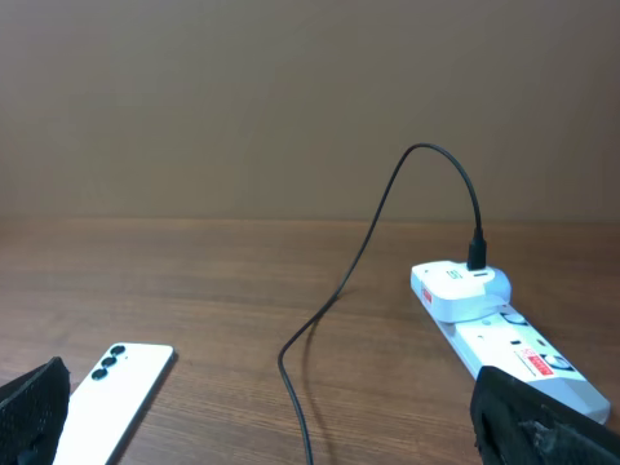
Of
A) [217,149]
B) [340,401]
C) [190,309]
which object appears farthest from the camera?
[217,149]

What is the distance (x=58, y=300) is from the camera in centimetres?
49.2

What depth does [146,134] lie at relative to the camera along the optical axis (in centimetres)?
66.2

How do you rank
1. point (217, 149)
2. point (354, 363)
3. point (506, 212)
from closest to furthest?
point (354, 363)
point (506, 212)
point (217, 149)

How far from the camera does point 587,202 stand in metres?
0.57

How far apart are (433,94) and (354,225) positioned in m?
0.20

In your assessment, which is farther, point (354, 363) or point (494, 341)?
point (354, 363)

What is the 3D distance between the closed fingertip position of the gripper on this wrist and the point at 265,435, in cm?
23.9

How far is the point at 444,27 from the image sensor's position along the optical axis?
20.17 inches

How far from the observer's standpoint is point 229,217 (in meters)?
0.69

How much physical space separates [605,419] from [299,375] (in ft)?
0.69

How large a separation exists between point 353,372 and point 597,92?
0.43 m

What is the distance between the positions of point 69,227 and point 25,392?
2.449 feet

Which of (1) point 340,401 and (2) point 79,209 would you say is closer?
(1) point 340,401

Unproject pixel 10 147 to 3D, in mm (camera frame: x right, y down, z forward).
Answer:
(-563, -160, 735)

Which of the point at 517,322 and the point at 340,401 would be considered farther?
the point at 517,322

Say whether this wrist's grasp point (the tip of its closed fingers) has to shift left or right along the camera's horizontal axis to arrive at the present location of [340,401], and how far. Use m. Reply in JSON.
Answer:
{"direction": "right", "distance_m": 0.032}

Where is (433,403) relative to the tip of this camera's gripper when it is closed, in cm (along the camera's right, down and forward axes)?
(10.1, 9.3, 22.8)

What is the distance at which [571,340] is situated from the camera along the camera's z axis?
1.227 ft

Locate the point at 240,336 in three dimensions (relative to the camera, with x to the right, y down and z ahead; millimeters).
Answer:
(-69, 102, 409)

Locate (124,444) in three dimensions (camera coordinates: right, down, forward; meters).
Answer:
(-0.139, 0.159, 0.300)

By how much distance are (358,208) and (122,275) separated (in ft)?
1.15

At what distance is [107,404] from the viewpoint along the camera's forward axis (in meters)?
0.33

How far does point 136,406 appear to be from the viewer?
1.073 feet

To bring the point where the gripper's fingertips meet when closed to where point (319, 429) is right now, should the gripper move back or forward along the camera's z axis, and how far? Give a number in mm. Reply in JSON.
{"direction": "forward", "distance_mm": 212}

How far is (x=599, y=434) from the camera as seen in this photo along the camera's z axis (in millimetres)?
68

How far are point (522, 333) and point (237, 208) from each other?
18.05 inches
